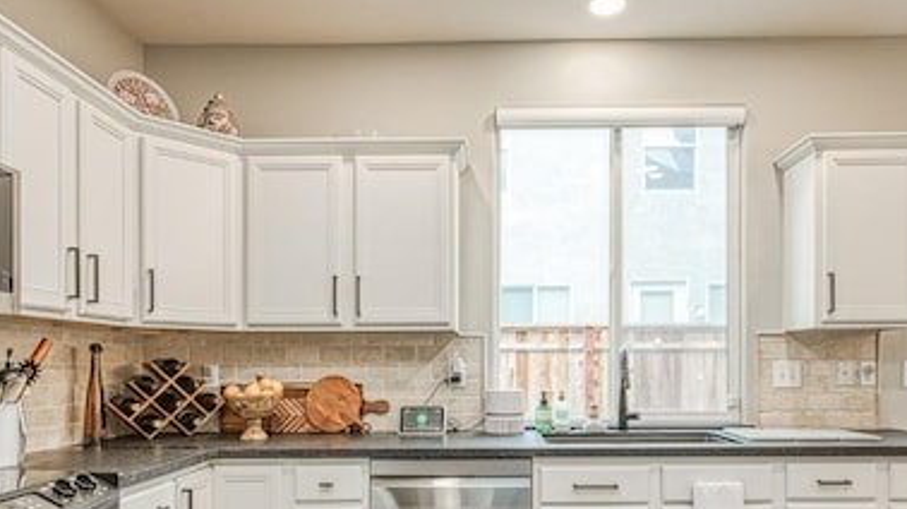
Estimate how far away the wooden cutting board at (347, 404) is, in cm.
383.6
